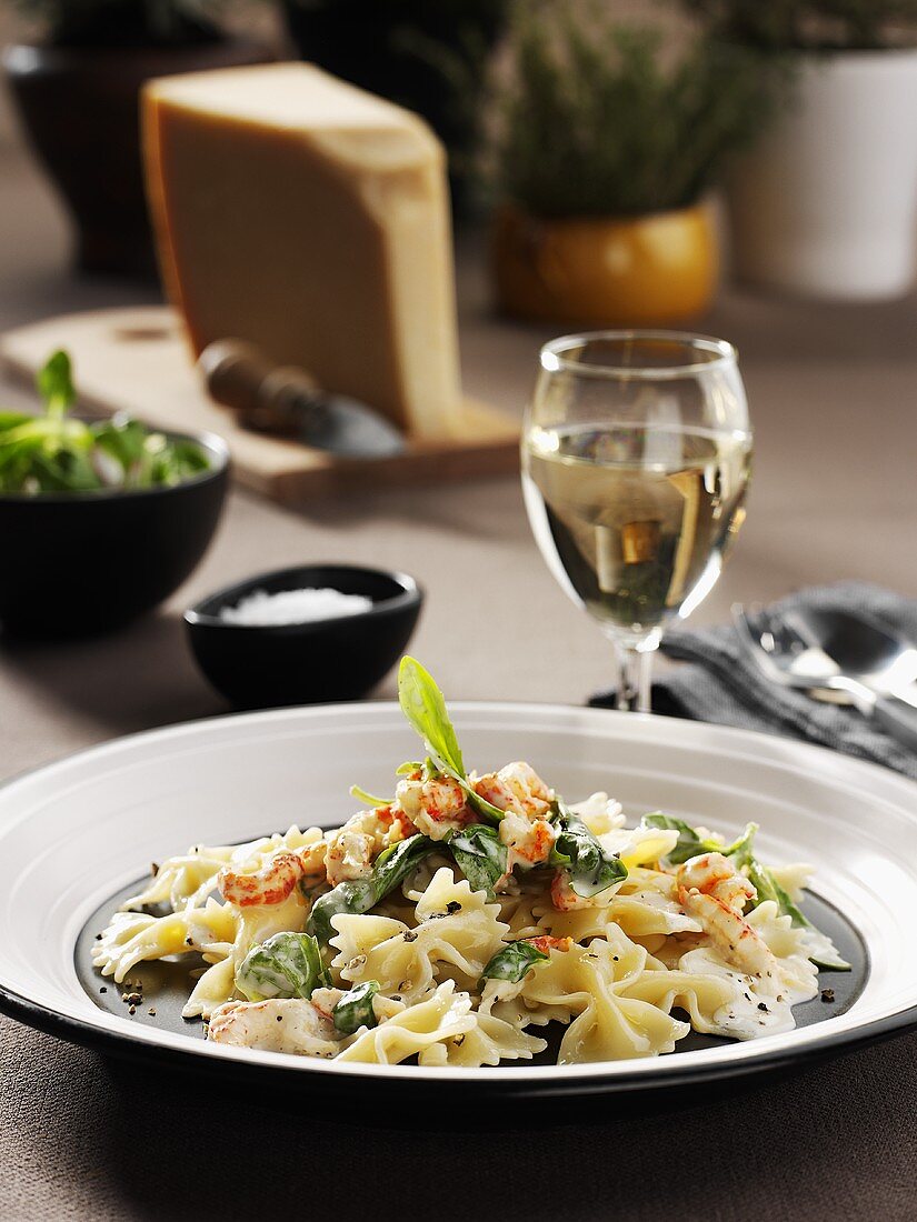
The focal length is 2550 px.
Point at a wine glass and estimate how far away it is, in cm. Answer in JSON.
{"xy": [636, 478], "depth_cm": 83.1}
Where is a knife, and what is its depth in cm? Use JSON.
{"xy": [292, 403], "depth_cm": 126.0}
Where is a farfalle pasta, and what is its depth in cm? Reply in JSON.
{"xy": [479, 928], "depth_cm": 70.8}
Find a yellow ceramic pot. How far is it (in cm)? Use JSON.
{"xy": [604, 268], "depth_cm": 154.1}
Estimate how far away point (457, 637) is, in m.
1.03
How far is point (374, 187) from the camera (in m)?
1.28
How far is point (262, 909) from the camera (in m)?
0.72
